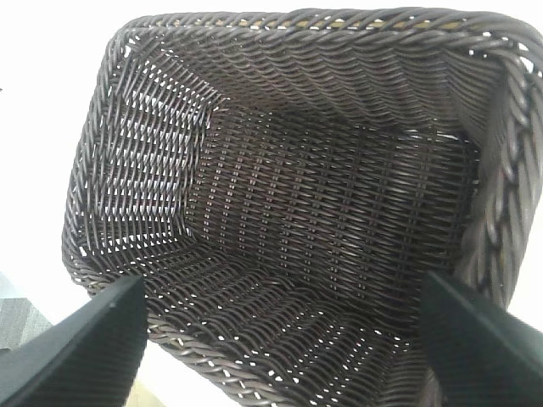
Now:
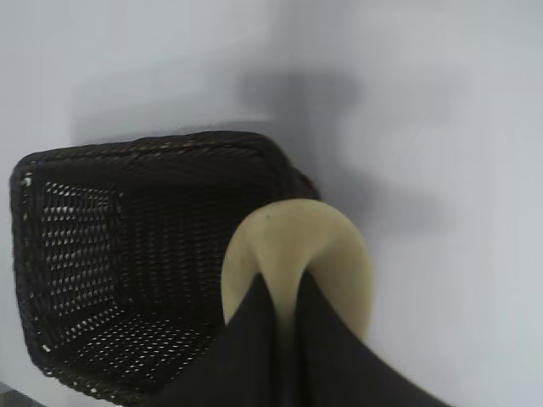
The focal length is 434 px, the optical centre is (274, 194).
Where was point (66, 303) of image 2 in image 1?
[119, 209]
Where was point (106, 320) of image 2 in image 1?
[156, 243]
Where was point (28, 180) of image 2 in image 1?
[128, 49]
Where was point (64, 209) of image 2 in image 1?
[154, 100]
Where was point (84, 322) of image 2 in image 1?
[132, 237]
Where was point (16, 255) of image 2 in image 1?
[85, 132]
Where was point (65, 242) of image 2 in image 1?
[142, 138]
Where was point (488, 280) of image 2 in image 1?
out of view
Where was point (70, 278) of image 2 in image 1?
[133, 182]
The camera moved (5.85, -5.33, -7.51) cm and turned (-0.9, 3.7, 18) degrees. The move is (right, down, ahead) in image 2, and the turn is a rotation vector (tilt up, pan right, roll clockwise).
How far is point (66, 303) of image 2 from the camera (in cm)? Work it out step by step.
Same point in image 1: (119, 209)
Lens distortion: small
With the camera's turn undone = (119, 209) rotated by (0.9, -3.7, -18) degrees = (99, 255)
Disparity in y = 255 - 303 = -48 px
Pixels from centre = 255 - 194 = 61 px
Depth = (focal length × move down - pixels from centre × move ahead) / disparity = (434 × (-5.33) - 61 × (-7.51)) / (-48) = (-2313.22 - (-458.11)) / (-48) = -1855.11 / (-48) = 38.6 cm
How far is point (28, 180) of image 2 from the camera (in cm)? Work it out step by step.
Same point in image 1: (128, 49)
Lens distortion: small
With the camera's turn undone = (128, 49) rotated by (0.9, -3.7, -18) degrees = (55, 96)
Disparity in y = 96 - 180 = -84 px
Pixels from centre = 96 - 194 = -98 px
Depth = (focal length × move down - pixels from centre × move ahead) / disparity = (434 × (-5.33) - (-98) × (-7.51)) / (-84) = (-2313.22 - 735.98) / (-84) = -3049.2 / (-84) = 36.3 cm
